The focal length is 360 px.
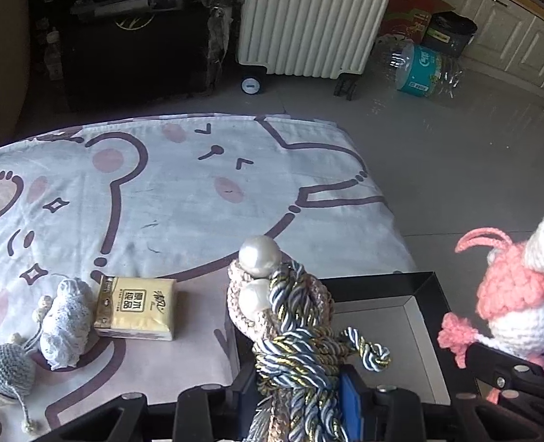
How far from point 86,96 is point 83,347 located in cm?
67.9

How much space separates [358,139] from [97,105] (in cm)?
63.7

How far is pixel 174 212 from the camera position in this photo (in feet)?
1.340

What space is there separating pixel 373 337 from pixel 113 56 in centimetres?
76.9

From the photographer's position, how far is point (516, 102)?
1.389 m

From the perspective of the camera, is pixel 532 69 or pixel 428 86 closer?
pixel 428 86

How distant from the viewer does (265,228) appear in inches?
16.15

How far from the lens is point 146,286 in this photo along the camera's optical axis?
0.314m

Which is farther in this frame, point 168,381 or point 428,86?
point 428,86

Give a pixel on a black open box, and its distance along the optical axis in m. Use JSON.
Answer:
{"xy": [417, 317], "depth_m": 0.341}

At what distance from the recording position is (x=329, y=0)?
75.6 centimetres

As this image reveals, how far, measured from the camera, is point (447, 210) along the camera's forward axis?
754mm

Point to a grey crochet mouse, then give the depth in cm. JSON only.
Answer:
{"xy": [8, 370], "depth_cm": 22.3}

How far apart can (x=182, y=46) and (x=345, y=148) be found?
479 mm

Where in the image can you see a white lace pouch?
[65,322]

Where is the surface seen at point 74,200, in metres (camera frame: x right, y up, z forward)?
(-0.245, 0.035, 0.405)

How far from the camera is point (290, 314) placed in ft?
0.450

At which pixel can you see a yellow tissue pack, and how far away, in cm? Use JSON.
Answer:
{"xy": [137, 307], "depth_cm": 29.9}

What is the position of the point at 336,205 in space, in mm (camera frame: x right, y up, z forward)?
(80, 21, 451)

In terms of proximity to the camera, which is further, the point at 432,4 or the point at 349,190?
the point at 432,4

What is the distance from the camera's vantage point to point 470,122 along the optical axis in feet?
3.540

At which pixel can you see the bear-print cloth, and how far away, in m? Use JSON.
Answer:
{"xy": [154, 196], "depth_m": 0.422}
